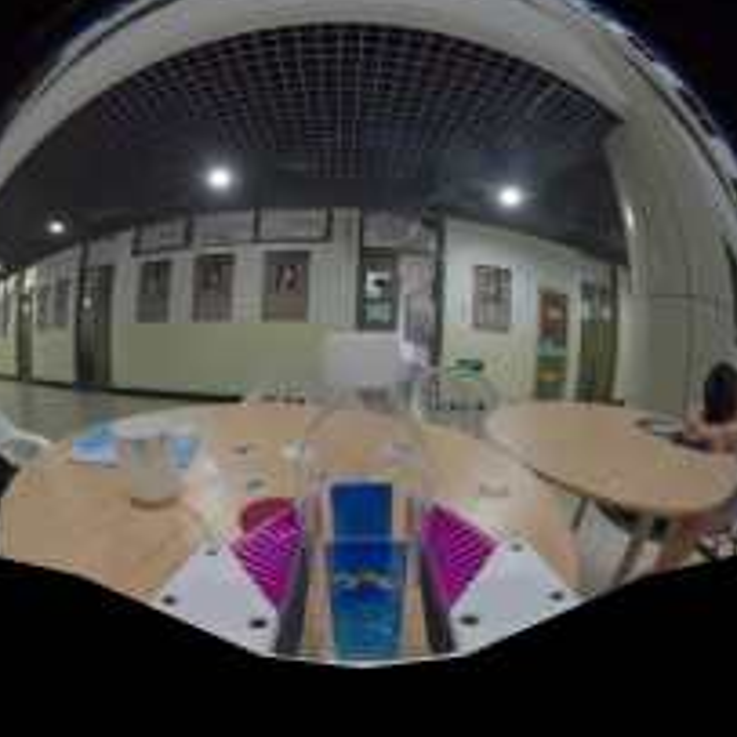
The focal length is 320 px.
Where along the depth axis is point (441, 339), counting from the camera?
Depth: 392.1cm.

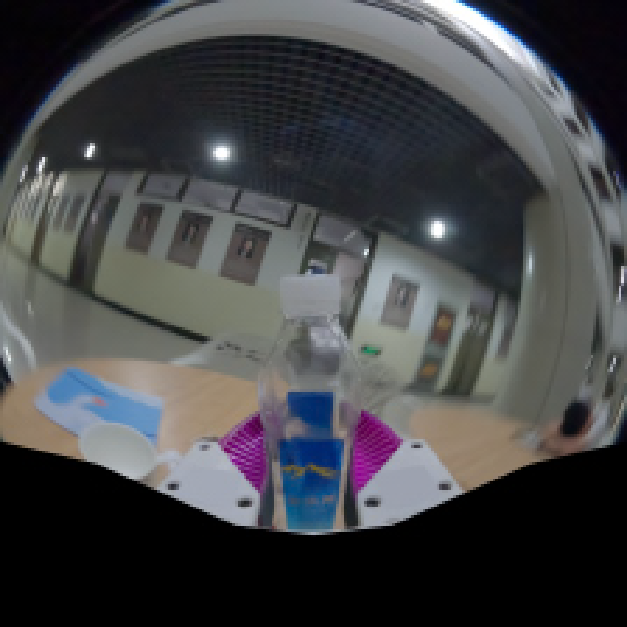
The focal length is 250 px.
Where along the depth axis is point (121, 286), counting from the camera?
Depth: 305.7cm.

